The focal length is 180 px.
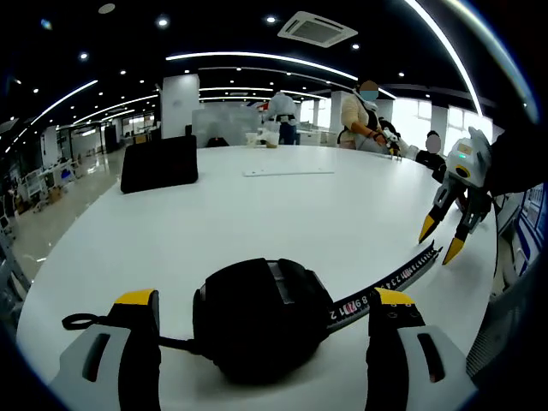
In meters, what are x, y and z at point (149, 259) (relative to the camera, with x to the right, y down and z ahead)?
(-0.166, 0.070, 0.202)

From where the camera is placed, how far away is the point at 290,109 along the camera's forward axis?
2.420 metres

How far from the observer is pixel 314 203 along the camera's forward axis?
0.375 meters

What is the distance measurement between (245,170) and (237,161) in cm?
15.1

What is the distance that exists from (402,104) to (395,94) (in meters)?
0.422

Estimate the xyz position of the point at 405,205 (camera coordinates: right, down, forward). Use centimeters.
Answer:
(37.0, -0.5, 39.3)

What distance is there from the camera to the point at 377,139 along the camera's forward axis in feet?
3.932

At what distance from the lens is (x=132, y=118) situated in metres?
4.131

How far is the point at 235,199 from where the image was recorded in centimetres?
37.6

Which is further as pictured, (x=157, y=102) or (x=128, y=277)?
(x=157, y=102)

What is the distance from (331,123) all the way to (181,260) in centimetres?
650.9

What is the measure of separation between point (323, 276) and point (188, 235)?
202 mm

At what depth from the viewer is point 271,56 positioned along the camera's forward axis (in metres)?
3.174

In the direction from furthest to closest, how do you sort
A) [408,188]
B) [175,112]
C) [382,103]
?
[382,103] → [175,112] → [408,188]

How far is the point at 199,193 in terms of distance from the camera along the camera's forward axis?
39.9 centimetres

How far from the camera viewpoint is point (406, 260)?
211 mm

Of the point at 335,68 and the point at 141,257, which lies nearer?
the point at 141,257

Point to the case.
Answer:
(257, 318)
